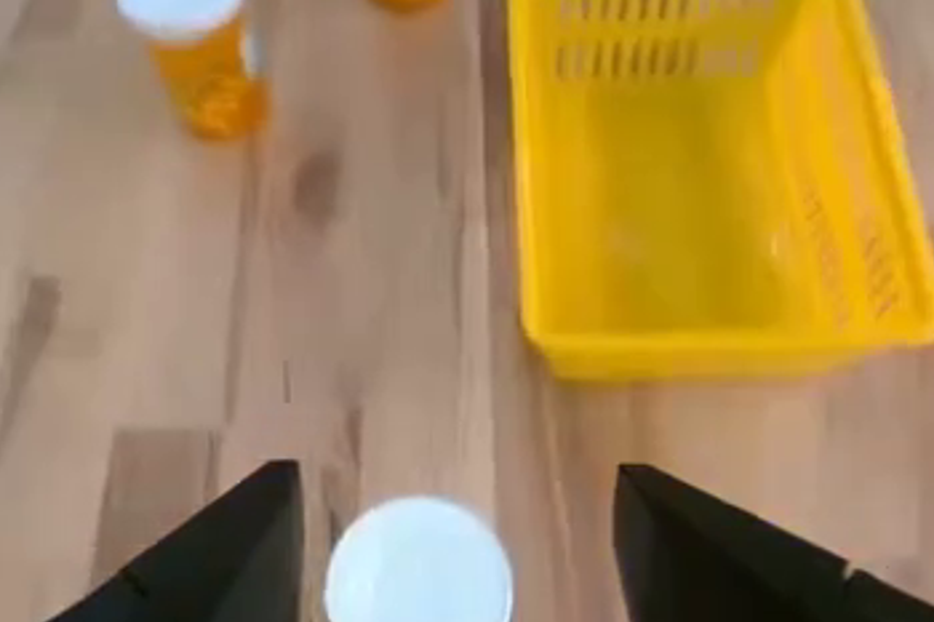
Pretend the robot grabs the yellow plastic basket @ (727, 246) and brings it to the white cap @ (417, 569). Does the gripper carry it left or right in the frame?
Answer: left
Would carrying the white cap @ (417, 569) to the yellow plastic basket @ (727, 246) move it farther from the camera or closer to the camera?
Answer: farther
In the image, is the white cap @ (417, 569) up or down from the yellow plastic basket @ (727, 246)?
Answer: down
